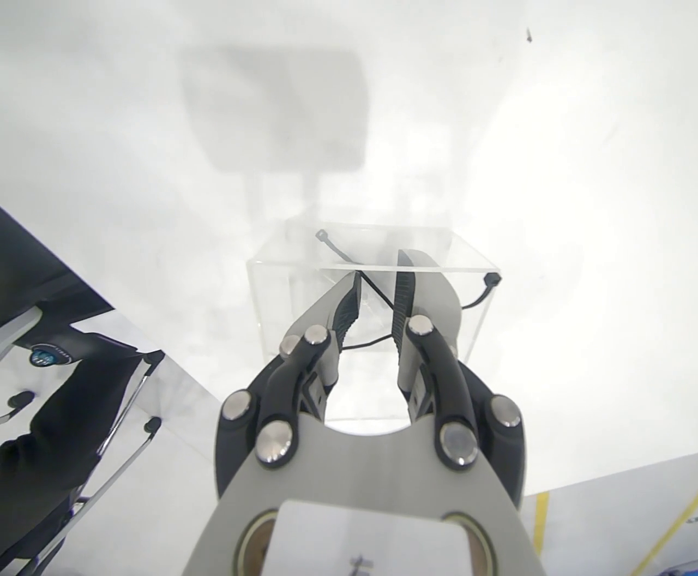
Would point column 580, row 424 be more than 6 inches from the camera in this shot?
Yes.
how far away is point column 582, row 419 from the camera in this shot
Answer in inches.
9.0 inches.
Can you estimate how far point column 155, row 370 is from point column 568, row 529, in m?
3.495 meters.
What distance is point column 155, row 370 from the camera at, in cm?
103.6 centimeters.
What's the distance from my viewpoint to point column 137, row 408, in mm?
1132 millimeters.
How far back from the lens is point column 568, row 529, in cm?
217.0 centimeters.
